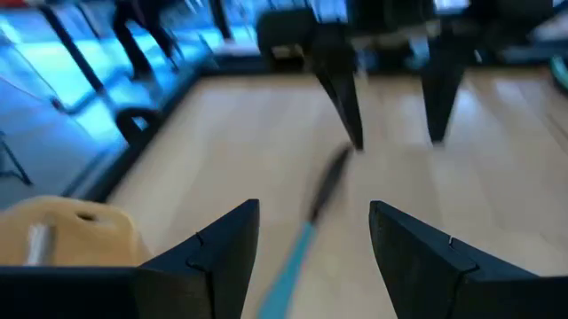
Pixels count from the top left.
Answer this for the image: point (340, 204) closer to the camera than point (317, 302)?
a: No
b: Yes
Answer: a
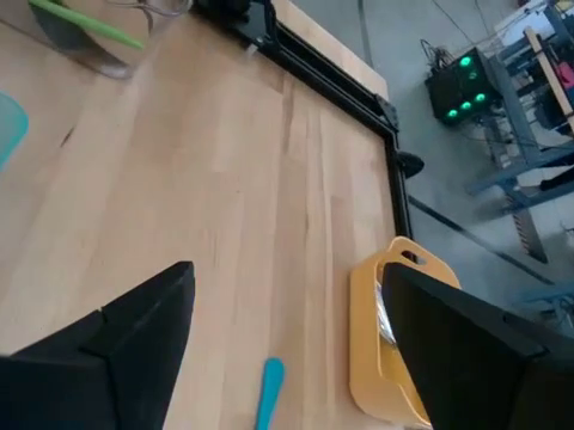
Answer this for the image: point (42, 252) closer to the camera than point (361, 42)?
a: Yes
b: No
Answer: a
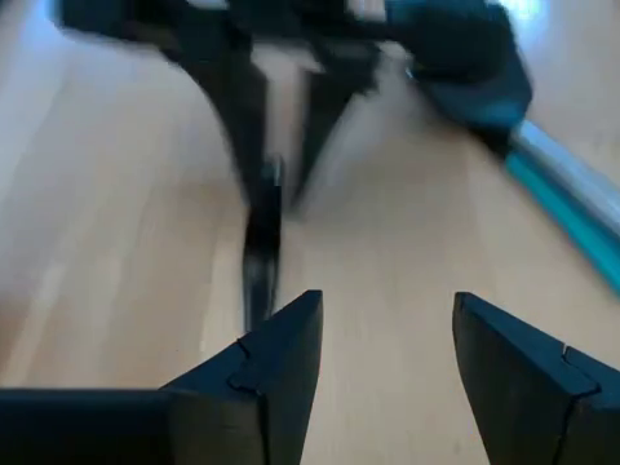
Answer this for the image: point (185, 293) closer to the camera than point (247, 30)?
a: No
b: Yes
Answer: a
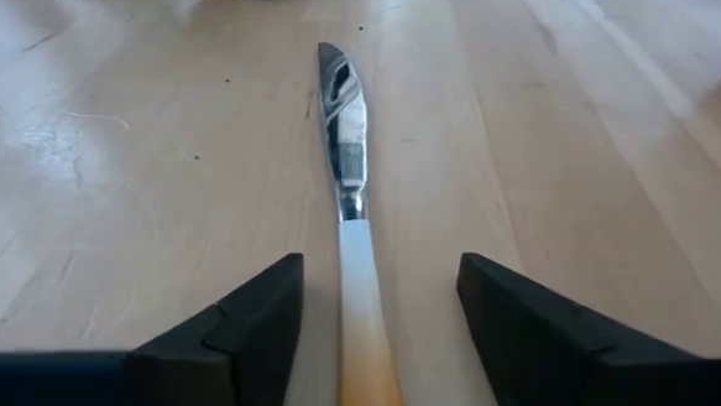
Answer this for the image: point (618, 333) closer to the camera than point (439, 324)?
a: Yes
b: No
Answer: a
